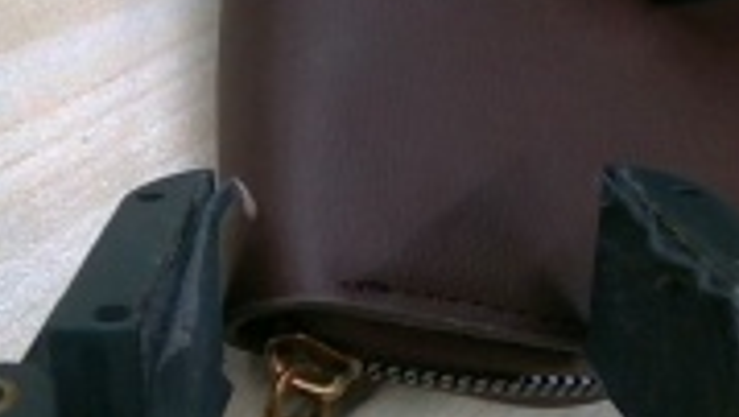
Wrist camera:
the pouch seen at (x=456, y=26) depth from viewpoint (m) = 0.120
